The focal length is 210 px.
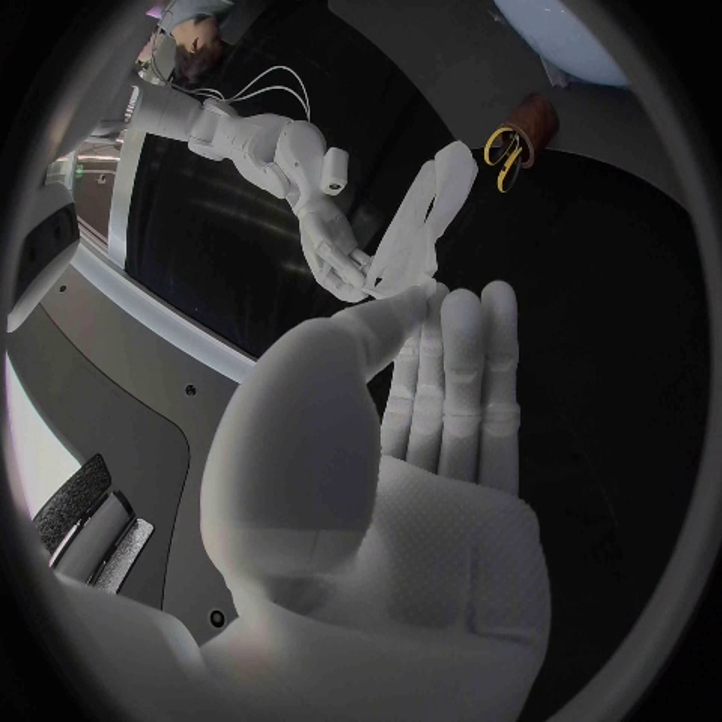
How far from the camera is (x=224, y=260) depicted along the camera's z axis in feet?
3.478

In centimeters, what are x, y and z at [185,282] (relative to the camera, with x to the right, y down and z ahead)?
(-124.8, -45.8, 107.7)

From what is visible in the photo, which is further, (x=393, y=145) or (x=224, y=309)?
(x=224, y=309)

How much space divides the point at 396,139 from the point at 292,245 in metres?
0.749

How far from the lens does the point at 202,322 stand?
4.231 ft

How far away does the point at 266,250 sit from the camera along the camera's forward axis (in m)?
1.076

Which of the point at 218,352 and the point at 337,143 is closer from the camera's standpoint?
the point at 337,143

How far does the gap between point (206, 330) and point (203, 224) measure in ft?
2.188

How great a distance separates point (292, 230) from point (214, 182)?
530mm

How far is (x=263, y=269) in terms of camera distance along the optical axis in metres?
1.144

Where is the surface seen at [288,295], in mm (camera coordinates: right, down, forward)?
(-493, -356, 1269)

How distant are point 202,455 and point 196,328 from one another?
79.1cm

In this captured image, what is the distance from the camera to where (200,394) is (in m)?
1.081

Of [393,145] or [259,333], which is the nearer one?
[393,145]

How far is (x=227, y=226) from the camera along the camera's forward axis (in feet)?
3.102

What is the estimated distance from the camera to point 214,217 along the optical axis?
89.5 cm

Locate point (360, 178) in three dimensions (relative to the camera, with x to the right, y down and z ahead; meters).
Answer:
(-0.015, -0.798, 0.934)

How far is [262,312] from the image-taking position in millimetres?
1312

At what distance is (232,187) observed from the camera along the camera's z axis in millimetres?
827

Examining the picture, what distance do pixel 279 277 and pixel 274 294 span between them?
0.106 meters

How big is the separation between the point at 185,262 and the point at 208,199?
0.407 m
